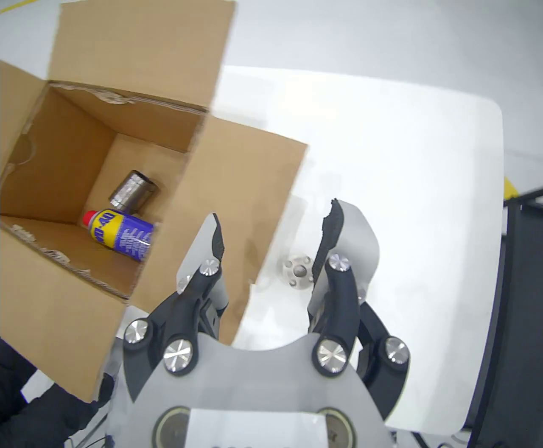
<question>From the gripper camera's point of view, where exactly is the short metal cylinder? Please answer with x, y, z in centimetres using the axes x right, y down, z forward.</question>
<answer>(-23.4, -4.5, 36.1)</answer>
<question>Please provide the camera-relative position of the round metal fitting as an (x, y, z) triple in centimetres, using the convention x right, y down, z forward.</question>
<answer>(5.9, 9.1, 33.2)</answer>
